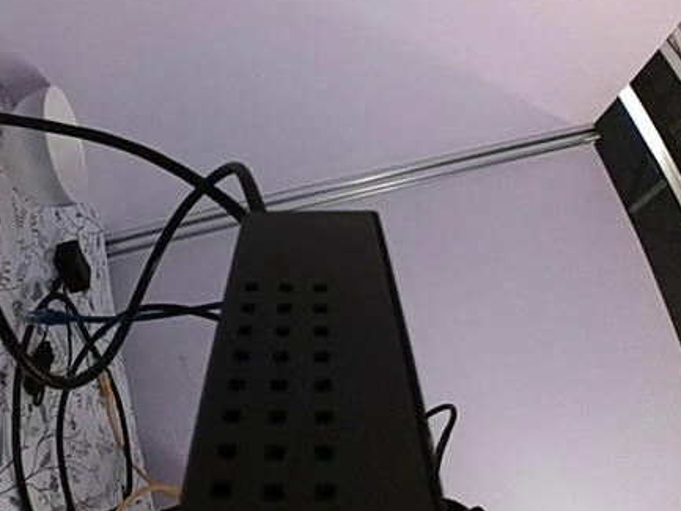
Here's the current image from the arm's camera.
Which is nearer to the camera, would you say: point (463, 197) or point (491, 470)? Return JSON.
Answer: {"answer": "point (491, 470)"}
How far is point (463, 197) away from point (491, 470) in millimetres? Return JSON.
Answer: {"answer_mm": 470}
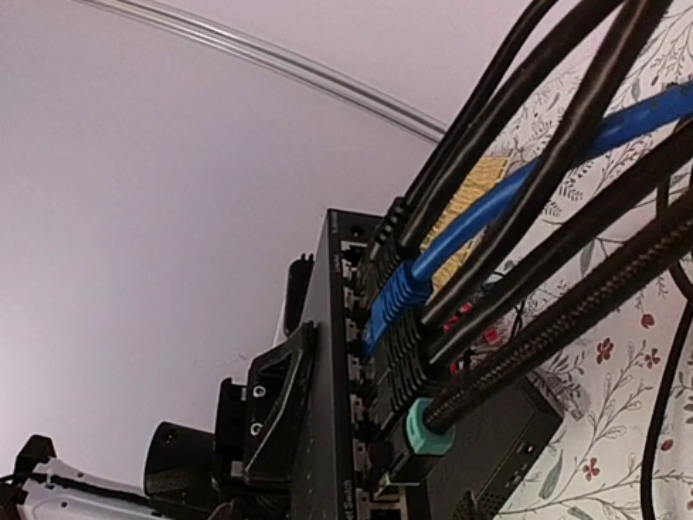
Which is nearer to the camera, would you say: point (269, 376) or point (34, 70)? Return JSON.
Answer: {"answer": "point (269, 376)"}
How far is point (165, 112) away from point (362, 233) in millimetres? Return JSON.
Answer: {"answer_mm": 618}
